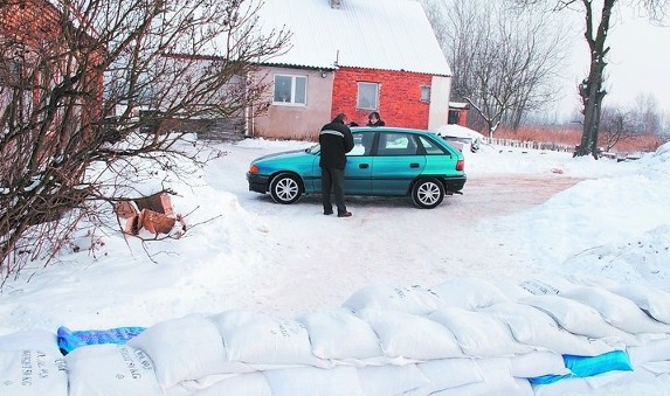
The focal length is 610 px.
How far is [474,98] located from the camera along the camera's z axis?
43.9m

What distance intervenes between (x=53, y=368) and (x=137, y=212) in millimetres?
4725

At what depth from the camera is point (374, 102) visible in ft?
86.5

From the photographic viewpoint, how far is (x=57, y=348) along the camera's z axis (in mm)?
3087

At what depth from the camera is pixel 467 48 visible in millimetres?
45137

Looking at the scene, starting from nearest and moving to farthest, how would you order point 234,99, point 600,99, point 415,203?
point 234,99, point 415,203, point 600,99

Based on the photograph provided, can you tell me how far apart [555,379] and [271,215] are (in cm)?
671

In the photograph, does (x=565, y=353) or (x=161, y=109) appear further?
(x=161, y=109)

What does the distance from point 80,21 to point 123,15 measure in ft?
1.23

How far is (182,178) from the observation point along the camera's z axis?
9.20m

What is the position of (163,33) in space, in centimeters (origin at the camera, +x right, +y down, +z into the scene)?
(-164, -157, 574)

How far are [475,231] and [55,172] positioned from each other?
6276mm

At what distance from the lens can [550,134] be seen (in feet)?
129

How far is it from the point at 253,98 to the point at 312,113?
18.5m

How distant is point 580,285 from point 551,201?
667 centimetres

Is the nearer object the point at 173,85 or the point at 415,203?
the point at 173,85

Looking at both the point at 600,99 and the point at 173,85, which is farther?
the point at 600,99

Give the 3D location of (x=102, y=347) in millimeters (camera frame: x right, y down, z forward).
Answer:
(-1139, 732, 2967)

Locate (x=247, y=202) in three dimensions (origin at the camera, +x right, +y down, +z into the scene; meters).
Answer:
(-1.59, 0.08, 11.01)

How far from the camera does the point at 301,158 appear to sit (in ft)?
35.8

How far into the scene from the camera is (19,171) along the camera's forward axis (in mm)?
5485

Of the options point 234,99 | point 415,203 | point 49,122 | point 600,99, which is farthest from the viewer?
point 600,99

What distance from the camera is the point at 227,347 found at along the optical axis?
295 centimetres
